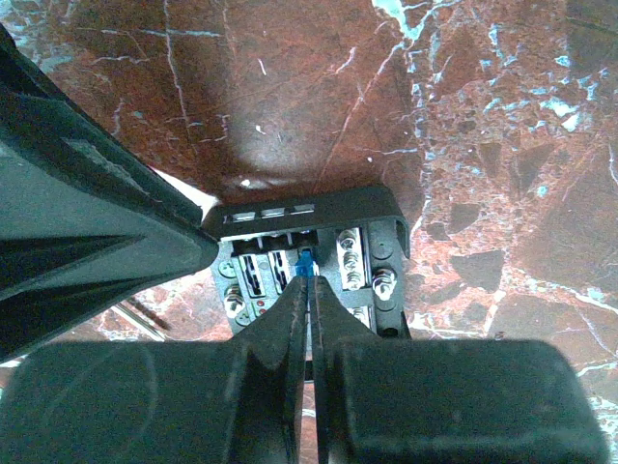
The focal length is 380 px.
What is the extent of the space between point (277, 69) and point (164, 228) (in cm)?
7.6

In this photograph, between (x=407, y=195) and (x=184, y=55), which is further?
(x=407, y=195)

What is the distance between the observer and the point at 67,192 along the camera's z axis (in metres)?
0.084

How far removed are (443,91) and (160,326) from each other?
184 mm

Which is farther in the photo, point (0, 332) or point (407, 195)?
point (407, 195)

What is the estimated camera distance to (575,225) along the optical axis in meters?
0.175

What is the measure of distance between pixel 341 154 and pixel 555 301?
0.139m

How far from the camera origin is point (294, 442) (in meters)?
0.072

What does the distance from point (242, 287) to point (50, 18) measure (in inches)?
4.89

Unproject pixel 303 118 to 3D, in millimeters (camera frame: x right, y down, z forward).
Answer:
(-3, -47, 154)

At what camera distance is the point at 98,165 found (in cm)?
9.8

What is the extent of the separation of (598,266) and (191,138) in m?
0.202

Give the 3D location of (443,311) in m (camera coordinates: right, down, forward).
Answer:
(0.070, 0.041, 0.201)

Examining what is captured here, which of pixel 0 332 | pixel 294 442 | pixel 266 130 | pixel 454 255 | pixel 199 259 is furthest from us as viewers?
pixel 454 255

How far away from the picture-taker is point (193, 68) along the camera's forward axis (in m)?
0.145

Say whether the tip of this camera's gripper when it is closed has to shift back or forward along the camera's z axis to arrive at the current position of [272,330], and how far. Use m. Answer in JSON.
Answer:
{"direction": "back", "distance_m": 0.063}

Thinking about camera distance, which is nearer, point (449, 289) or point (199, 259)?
point (199, 259)

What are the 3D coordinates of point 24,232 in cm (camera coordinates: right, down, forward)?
(-6.9, -0.1, 9.1)

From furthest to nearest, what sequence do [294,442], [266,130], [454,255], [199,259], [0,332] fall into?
1. [454,255]
2. [266,130]
3. [199,259]
4. [0,332]
5. [294,442]

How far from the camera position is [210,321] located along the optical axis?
8.18 inches

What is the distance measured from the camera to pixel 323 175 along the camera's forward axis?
6.52 inches

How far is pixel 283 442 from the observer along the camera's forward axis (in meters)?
0.068

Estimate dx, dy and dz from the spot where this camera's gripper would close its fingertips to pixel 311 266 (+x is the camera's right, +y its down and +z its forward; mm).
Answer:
(6, -6, 3)

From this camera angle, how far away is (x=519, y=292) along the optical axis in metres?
0.194

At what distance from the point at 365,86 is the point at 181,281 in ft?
0.426

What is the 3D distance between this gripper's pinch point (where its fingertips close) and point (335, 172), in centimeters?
5.1

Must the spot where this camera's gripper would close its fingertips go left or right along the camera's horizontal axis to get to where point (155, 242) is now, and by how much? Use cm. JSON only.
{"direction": "left", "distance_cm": 4.3}
